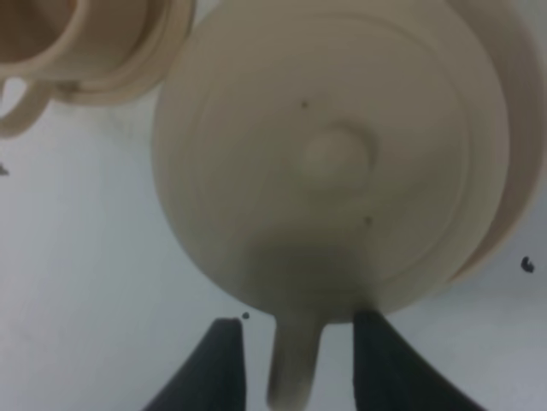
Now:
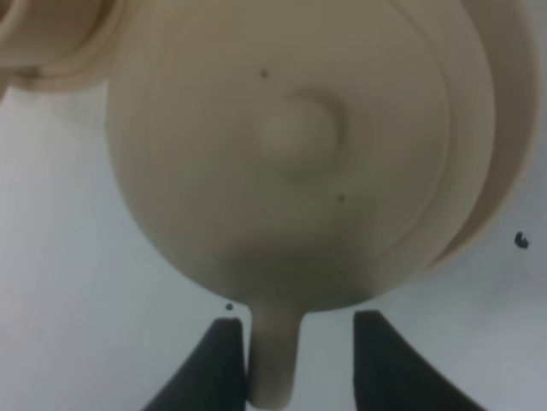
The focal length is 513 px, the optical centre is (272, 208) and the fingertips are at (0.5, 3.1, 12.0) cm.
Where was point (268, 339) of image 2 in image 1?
[291, 348]
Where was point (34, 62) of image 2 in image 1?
[79, 76]
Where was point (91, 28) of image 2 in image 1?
[132, 49]
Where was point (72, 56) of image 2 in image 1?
[112, 73]
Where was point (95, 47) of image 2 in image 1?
[134, 66]
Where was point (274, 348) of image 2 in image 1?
[294, 356]
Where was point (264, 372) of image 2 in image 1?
[285, 379]
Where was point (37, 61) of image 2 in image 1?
[81, 75]
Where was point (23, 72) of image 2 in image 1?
[65, 85]
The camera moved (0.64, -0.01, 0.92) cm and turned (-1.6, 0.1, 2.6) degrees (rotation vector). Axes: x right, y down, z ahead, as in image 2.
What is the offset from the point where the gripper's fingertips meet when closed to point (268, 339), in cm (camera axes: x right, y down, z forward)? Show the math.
Same point in image 1: (291, 348)
Lens distortion: small
With the camera's turn undone = (291, 348) rotated by (1.6, -0.1, -2.6) degrees = (296, 332)
Parallax in x = 296 - 268 = 28 px
Pixels from centre = 296 - 272 = 24 px
Depth = (focal length · move right - pixels from centre · move ahead) / parallax = (513 · 0.64 - 24 · 0.92) / 28 = (328.32 - 22.08) / 28 = 306.24 / 28 = 10.9 cm
Right of the camera = (x - centre x) · depth / focal length = (268 - 272) · 10.9 / 513 = -0.1 cm
Down from the camera = (y - centre y) · depth / focal length = (339 - 208) · 10.9 / 513 = 2.8 cm
Offset = (right, down, depth) - fingertips = (-0.1, 2.8, 10.9) - (0.5, 3.1, 12.0) = (-0.6, -0.3, -1.1) cm
Between the fingers? yes
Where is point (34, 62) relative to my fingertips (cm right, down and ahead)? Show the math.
Same point in image 1: (79, 76)
Lens distortion: small
With the camera's turn undone = (79, 76) rotated by (1.6, -0.1, -2.6) degrees = (70, 70)
Parallax in x = 70 - 34 = 36 px
Pixels from centre = 70 - 272 = -202 px
Depth = (focal length · move right - pixels from centre · move ahead) / parallax = (513 · 0.64 - (-202) · 0.92) / 36 = (328.32 - (-185.84)) / 36 = 514.16 / 36 = 14.3 cm
Right of the camera ≈ -6.5 cm
Down from the camera ≈ -4.0 cm
Offset = (right, down, depth) - fingertips = (-6.5, -4.0, 14.3) - (0.5, 3.1, 12.0) = (-7.0, -7.1, 2.3) cm
Between the fingers? no
